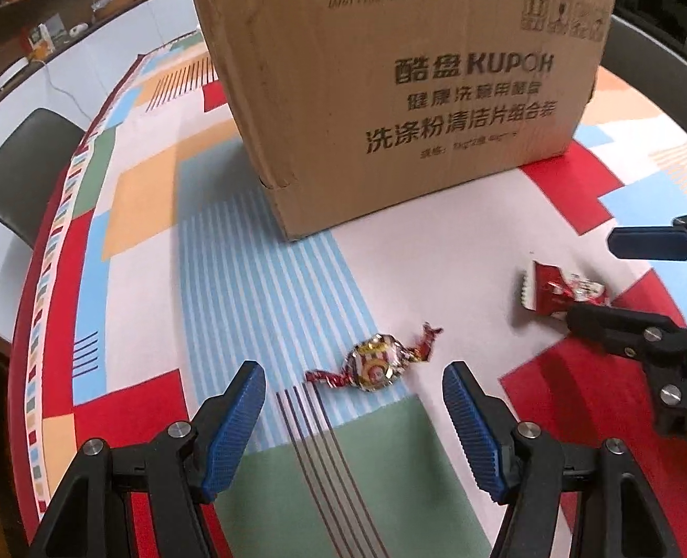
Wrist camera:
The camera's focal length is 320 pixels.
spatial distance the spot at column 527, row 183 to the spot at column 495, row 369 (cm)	13.6
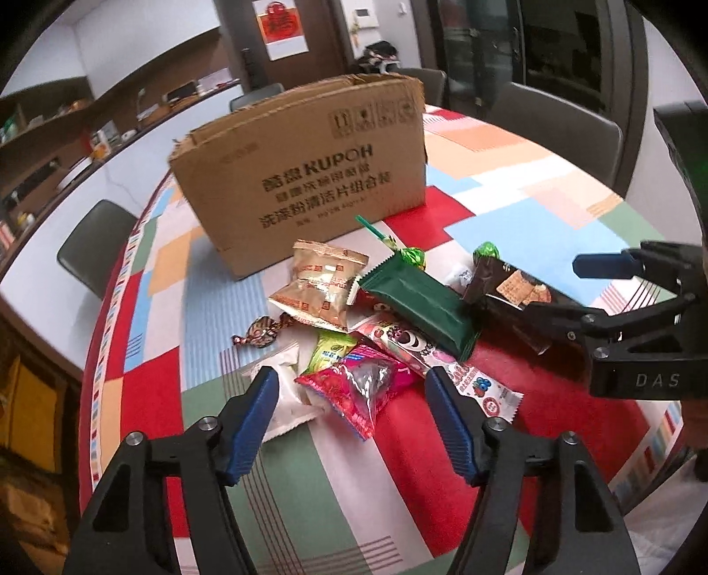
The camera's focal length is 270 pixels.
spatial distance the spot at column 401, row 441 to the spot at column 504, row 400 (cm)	7.1
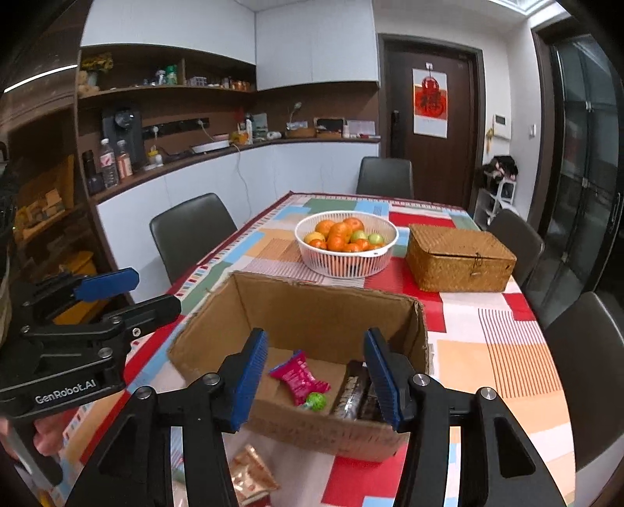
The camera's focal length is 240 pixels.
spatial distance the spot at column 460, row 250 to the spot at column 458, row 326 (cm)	16.2
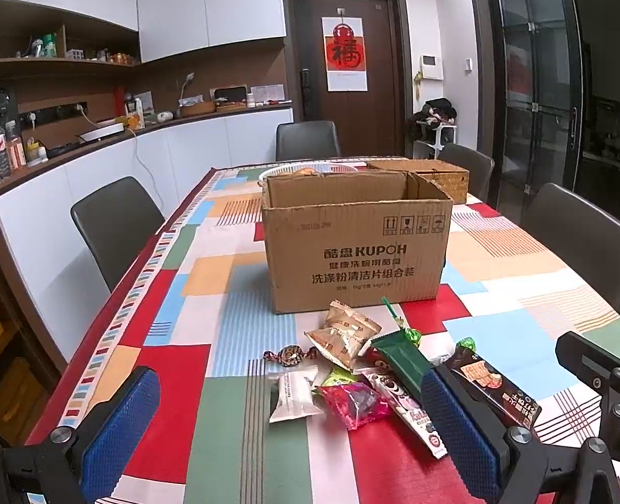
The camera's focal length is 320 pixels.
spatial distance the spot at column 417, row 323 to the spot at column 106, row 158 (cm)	146.6
